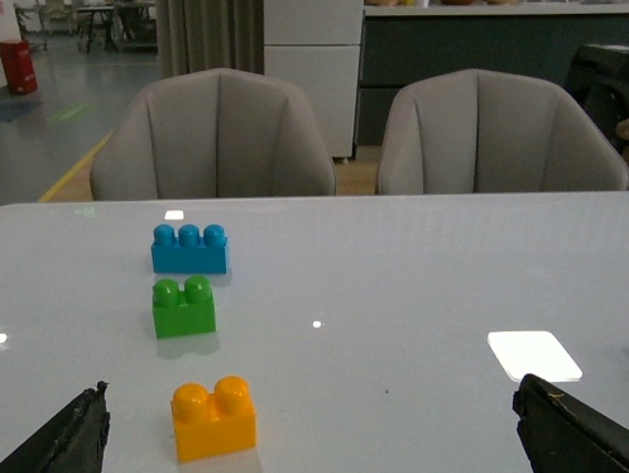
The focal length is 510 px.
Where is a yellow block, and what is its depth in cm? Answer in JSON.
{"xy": [214, 419], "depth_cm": 38.2}
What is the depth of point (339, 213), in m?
0.82
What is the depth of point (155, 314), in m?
0.52
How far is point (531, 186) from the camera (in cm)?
104.1
